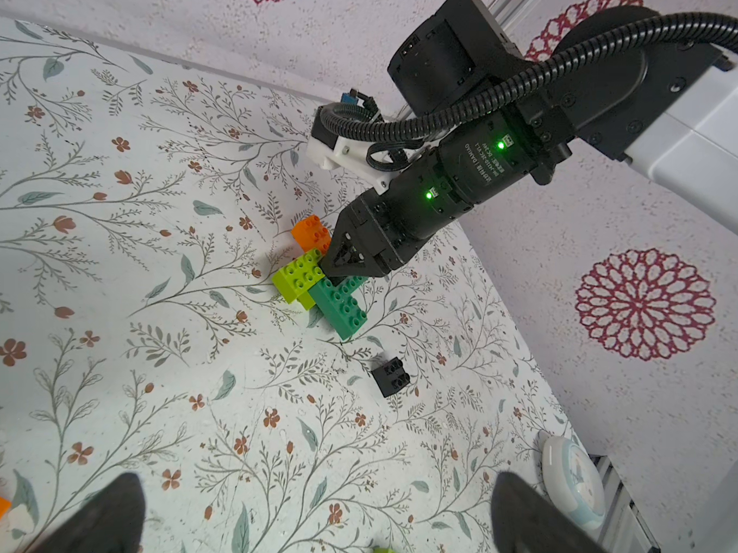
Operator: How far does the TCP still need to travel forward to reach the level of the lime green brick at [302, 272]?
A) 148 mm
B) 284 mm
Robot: B
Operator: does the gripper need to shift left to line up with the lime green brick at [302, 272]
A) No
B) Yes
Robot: B
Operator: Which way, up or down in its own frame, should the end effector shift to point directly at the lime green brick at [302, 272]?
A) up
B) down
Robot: B
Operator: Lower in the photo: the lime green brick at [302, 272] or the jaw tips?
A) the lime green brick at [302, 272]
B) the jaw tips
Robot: B
